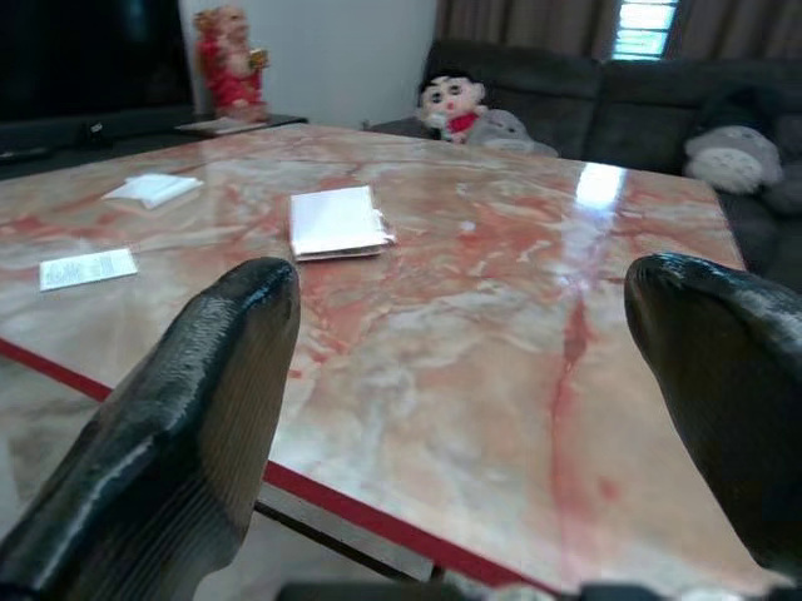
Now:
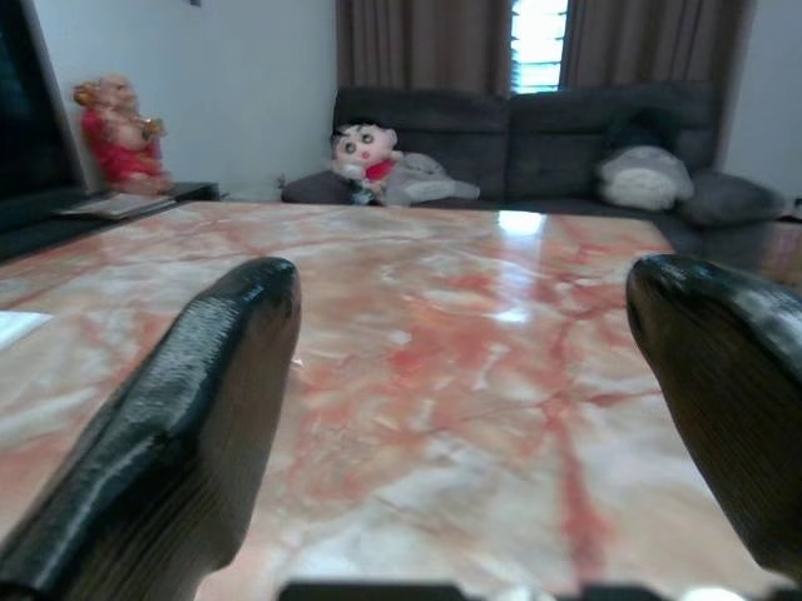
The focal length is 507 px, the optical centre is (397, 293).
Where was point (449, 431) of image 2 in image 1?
[494, 278]
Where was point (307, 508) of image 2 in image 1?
[392, 299]
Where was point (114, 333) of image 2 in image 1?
[250, 198]
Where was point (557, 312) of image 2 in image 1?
[597, 229]
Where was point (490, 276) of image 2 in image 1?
[548, 200]
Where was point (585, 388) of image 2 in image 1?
[605, 272]
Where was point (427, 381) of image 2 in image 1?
[484, 252]
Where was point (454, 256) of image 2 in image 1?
[520, 184]
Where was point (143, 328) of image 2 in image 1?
[271, 198]
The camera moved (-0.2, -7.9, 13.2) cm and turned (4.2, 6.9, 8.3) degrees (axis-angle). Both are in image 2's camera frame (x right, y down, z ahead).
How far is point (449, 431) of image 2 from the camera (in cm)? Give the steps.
Same point in image 1: (494, 278)
Lens distortion: small
With the camera's turn undone = (494, 278) rotated by (-4.2, -6.9, -8.3) degrees = (432, 306)
Disparity in y = 306 - 431 = -125 px
Pixels from centre = 306 - 293 = 13 px
Depth = (focal length * move down - pixels from centre * move ahead) / disparity = (507 * (-7.9) - 13 * 13.2) / (-125) = (-4005.3 - 171.6) / (-125) = -4176.9 / (-125) = 33.4 cm
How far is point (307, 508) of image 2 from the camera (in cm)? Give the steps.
Same point in image 1: (392, 299)
Lens distortion: small
With the camera's turn undone = (392, 299) rotated by (-4.2, -6.9, -8.3) degrees = (334, 342)
Disparity in y = 342 - 508 = -166 px
Pixels from centre = 342 - 293 = 49 px
Depth = (focal length * move down - pixels from centre * move ahead) / disparity = (507 * (-7.9) - 49 * 13.2) / (-166) = (-4005.3 - 646.8) / (-166) = -4652.1 / (-166) = 28.0 cm
